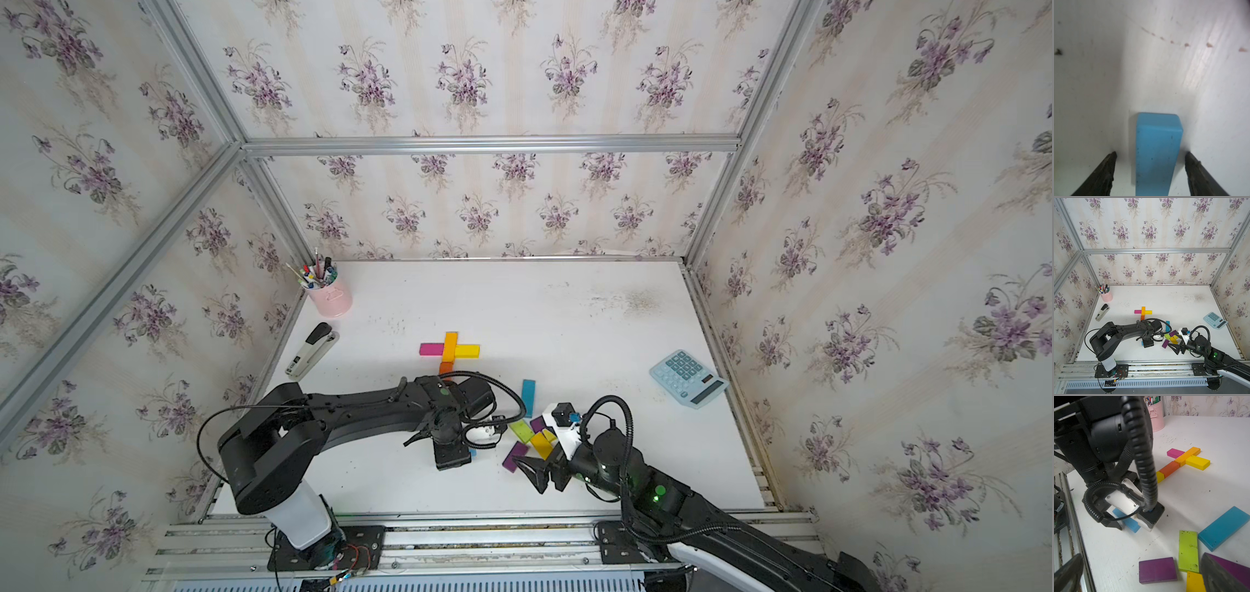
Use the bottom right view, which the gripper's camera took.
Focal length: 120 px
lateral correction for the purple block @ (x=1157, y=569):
right
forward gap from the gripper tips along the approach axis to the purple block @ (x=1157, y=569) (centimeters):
5.5
